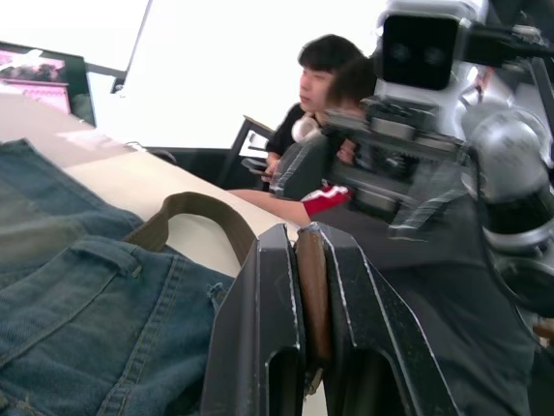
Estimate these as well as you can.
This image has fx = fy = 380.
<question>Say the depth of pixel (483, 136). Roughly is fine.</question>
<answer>28 cm.</answer>
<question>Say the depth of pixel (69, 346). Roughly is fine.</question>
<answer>20 cm.</answer>
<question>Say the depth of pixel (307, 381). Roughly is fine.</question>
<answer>6 cm.</answer>
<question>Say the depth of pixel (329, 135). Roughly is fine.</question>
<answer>23 cm.</answer>
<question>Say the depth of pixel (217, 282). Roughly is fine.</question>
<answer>30 cm.</answer>
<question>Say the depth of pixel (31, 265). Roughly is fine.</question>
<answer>26 cm.</answer>
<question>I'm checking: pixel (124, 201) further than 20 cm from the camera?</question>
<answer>Yes.</answer>
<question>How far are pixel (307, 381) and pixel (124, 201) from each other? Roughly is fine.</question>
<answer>42 cm.</answer>
